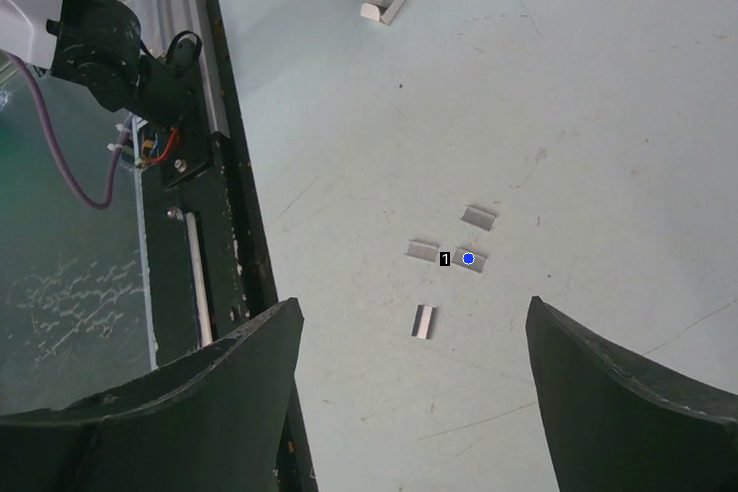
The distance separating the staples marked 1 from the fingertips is 228 mm.
